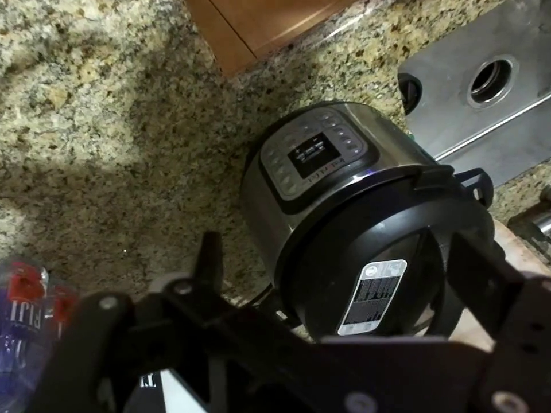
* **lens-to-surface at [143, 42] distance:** 422 millimetres
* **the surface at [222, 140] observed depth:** 528 millimetres
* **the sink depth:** 928 millimetres
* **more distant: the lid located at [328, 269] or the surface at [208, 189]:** the surface at [208, 189]
